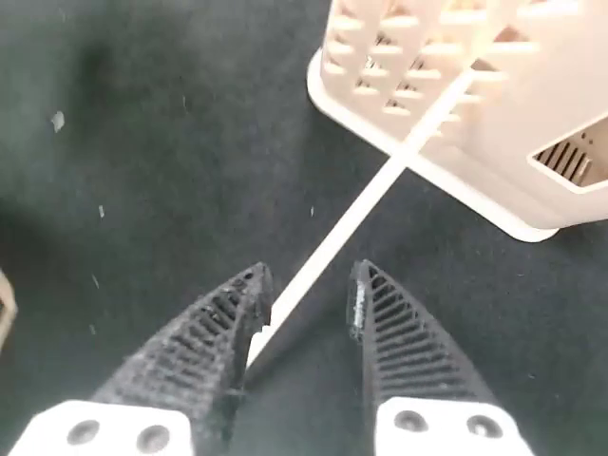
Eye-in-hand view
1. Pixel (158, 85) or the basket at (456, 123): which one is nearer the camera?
The basket at (456, 123) is nearer the lens.
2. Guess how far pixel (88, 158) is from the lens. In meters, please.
About 0.189 metres from the camera.
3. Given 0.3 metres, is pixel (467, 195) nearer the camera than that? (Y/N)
Y
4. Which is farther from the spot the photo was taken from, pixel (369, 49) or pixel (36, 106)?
Pixel (36, 106) is further away.
